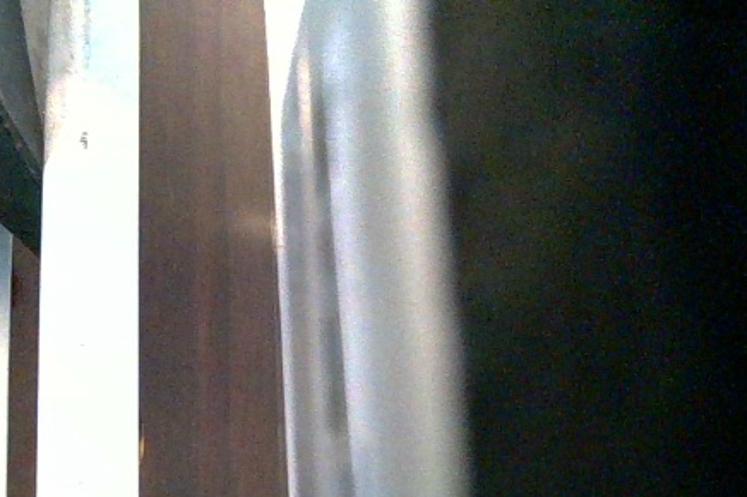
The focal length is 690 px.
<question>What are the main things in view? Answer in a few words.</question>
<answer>White strip, brown panel, shiny pale bar, dark area</answer>
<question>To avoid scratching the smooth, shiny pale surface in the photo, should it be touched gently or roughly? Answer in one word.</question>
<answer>Gently</answer>
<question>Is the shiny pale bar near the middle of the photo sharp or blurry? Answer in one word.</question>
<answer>Blurry</answer>
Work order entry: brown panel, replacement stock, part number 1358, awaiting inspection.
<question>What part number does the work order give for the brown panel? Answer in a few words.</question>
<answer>Part number 1358</answer>
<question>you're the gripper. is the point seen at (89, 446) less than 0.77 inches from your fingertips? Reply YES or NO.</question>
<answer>NO</answer>
